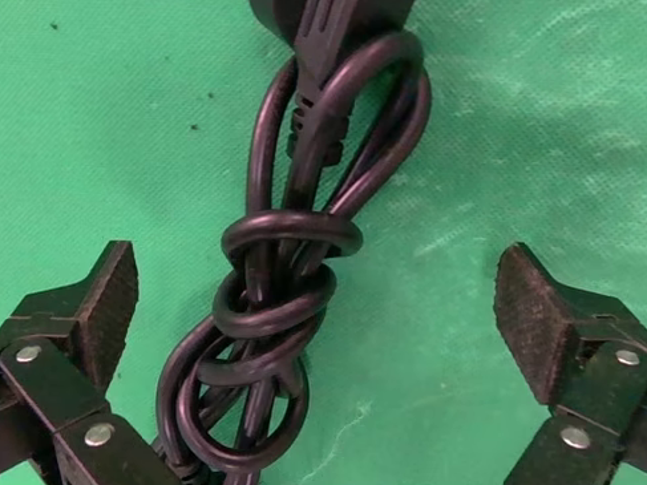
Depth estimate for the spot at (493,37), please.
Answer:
Approx. 15.4 cm
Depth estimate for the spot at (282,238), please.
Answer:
Approx. 13.5 cm
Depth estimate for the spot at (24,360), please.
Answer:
Approx. 10.1 cm
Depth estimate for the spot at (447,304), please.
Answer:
Approx. 18.4 cm
